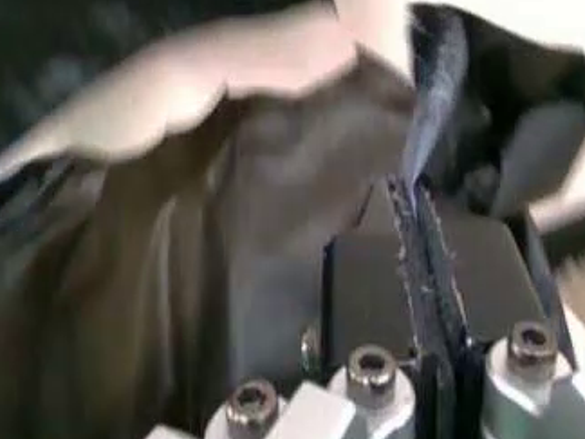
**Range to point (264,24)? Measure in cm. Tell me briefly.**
Around 40.9 cm.

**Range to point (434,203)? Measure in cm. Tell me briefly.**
Around 12.4 cm.

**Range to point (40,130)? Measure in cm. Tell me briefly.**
Around 42.5 cm.

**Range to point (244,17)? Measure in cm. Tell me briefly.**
Around 40.9 cm.

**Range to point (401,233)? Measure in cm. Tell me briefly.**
Around 12.0 cm.

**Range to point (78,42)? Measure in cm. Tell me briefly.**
Around 41.5 cm.

